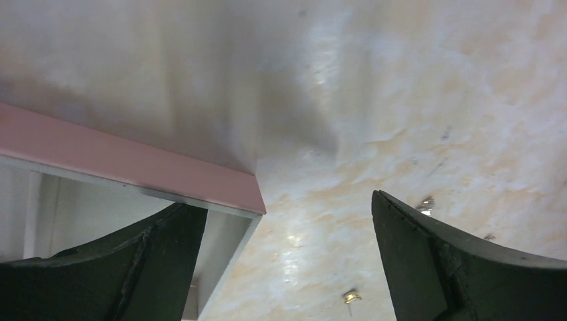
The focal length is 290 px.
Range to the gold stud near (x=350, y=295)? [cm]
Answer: Around 24.2 centimeters.
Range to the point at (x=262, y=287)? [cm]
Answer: Around 21.1 centimeters.
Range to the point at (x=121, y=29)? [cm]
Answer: Around 11.0 centimeters.
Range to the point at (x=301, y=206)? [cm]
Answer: Around 18.0 centimeters.
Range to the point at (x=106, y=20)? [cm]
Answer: Around 10.7 centimeters.
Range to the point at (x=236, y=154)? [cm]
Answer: Around 14.8 centimeters.
